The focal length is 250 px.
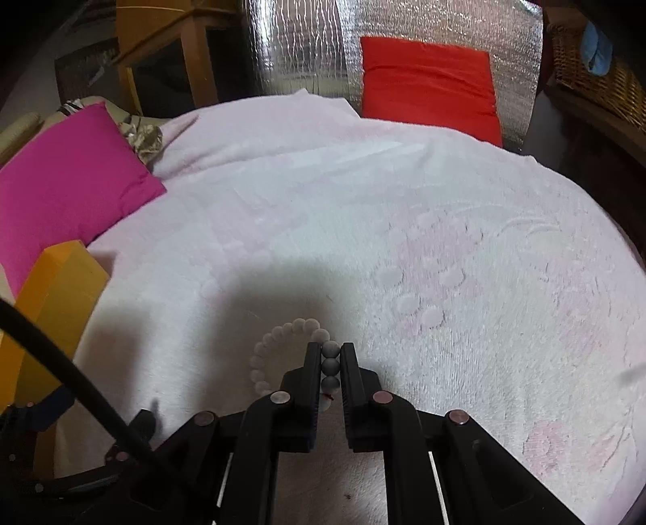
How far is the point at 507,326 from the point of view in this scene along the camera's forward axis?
5.48 inches

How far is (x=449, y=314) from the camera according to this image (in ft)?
0.50

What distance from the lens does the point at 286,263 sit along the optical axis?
194 mm

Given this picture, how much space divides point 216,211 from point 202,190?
3.43 inches

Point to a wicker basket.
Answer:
[596,81]

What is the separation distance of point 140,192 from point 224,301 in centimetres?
32.5

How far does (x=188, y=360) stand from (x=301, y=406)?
0.11 metres

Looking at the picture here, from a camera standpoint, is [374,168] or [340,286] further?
[374,168]

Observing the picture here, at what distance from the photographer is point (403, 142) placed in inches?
14.23

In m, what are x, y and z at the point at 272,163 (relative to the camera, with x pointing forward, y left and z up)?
(0.335, 0.081, 0.182)

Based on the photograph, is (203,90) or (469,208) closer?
(469,208)

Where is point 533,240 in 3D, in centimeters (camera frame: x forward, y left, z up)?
(18.9, -21.5, 4.5)

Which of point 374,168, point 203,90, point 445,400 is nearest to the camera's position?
point 445,400

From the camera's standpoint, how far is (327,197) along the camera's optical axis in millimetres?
246

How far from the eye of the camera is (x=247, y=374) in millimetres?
141

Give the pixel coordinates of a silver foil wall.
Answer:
(307,45)

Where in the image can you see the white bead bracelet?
(279,335)

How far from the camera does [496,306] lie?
0.15 meters

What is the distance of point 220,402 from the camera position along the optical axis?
12.9 centimetres

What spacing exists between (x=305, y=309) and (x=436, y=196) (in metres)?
0.19
